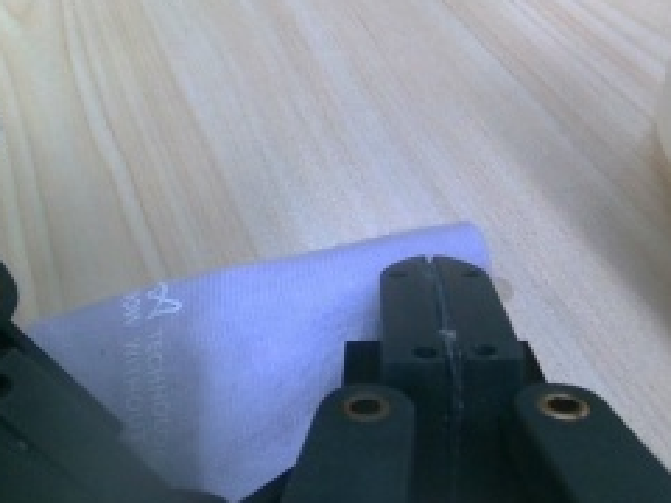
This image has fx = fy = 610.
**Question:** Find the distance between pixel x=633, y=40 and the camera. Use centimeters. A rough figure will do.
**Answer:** 16 centimeters

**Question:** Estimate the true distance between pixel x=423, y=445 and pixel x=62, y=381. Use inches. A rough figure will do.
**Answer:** 2 inches

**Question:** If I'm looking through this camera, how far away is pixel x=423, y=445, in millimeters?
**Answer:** 66 millimeters

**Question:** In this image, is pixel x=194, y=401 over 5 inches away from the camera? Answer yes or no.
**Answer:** no

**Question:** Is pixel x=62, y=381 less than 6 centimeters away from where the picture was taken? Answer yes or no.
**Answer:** no

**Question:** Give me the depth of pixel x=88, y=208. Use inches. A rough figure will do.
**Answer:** 6 inches

